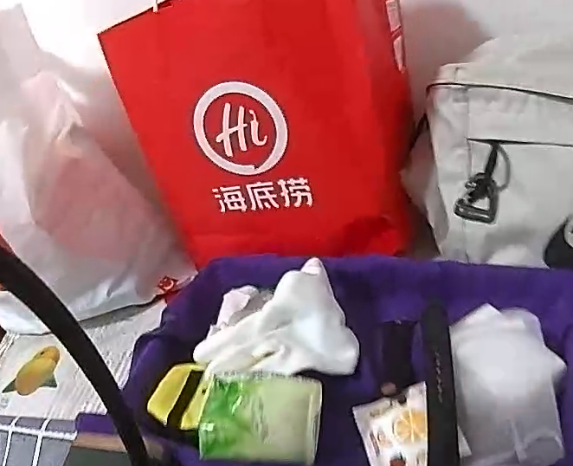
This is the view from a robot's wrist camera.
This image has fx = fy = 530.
- Of the purple cloth at (556, 300) and the spot at pixel (1, 289), which lies nearer to the camera? Reply in plain English.
- the purple cloth at (556, 300)
- what is distance of the green tissue pack at (266, 417) to the camera
Reply in plain English.
- Roughly 31.3 centimetres from the viewpoint.
- As seen in the photo, which lies farther from the camera: the spot at pixel (525, 454) or the spot at pixel (370, 438)? Reply in plain English.
- The spot at pixel (370, 438) is further away.
- Which of the black strap at (441, 378) and the spot at pixel (377, 275) is at the front, depth-wise? Reply in plain English.
- The black strap at (441, 378) is nearer.
- Tell me the distance between the camera and the spot at pixel (519, 161). Reply in plain English.
- About 37.6 centimetres.
- How far apart are the black strap at (441, 378) and the green tissue pack at (266, 417) in real space, point to point? Reply in plain English.
- ~11.6 centimetres
- How far off is the spot at pixel (377, 275) from the purple cloth at (556, 300)? Reply in plain English.
- I get 14.8 centimetres.
